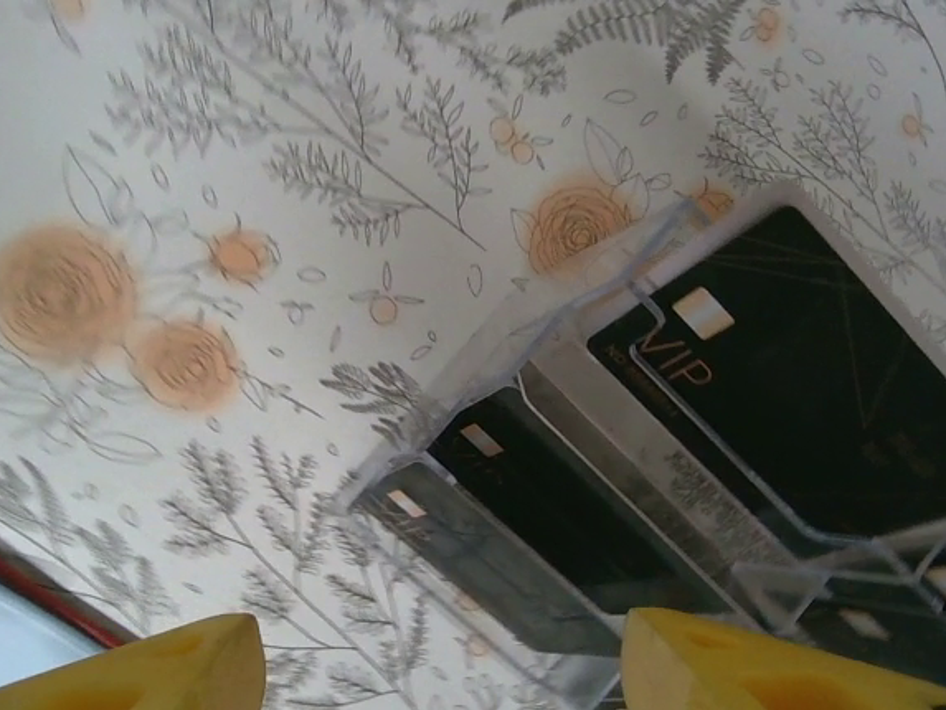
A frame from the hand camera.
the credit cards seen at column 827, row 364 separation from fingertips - 10.3 centimeters
